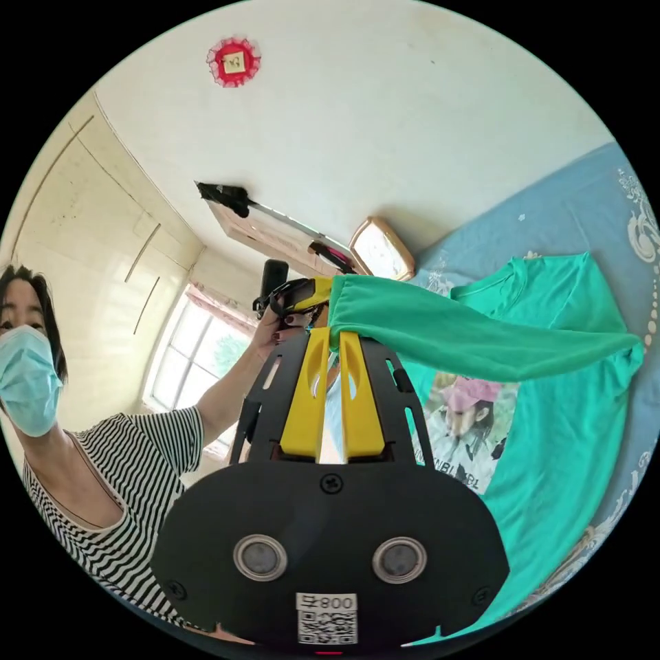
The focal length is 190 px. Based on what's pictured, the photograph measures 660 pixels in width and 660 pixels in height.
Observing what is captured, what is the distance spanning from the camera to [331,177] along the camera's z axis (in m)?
1.050

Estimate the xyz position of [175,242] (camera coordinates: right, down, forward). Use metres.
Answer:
(-3.587, -2.133, 3.177)

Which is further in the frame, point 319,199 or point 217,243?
point 217,243

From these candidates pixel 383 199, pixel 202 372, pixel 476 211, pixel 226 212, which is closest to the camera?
pixel 476 211

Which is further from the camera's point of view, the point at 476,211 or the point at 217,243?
the point at 217,243

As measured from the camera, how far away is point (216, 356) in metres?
4.837

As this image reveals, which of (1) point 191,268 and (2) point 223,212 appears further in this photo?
(1) point 191,268

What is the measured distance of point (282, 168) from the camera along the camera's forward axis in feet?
3.625

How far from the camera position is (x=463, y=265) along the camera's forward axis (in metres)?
0.774

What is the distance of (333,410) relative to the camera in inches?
55.56

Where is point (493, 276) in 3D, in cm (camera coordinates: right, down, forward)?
(59.5, -22.7, 55.4)

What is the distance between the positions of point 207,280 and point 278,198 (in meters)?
3.996

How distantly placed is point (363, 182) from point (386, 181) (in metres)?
0.164

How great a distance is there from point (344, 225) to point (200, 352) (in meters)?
5.263

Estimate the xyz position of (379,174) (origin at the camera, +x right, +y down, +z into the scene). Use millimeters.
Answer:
(266, -944, 870)

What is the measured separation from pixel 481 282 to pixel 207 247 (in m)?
5.895

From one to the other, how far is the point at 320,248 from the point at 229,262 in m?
3.780

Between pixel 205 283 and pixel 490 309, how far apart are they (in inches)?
220.40

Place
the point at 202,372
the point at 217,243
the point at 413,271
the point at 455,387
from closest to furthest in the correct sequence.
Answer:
the point at 455,387
the point at 413,271
the point at 217,243
the point at 202,372

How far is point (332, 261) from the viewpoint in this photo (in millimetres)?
1950

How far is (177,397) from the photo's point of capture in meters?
4.580

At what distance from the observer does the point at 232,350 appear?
4.918m

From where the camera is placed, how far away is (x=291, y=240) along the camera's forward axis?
7.360 ft
